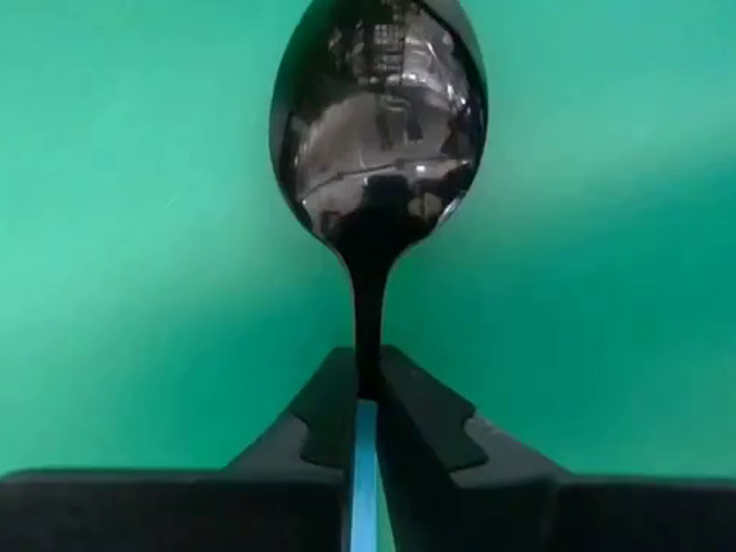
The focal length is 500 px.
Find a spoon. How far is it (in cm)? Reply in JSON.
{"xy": [379, 100], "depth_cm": 8.4}
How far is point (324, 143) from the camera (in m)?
0.087
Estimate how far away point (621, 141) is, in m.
0.099
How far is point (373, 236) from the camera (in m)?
0.089
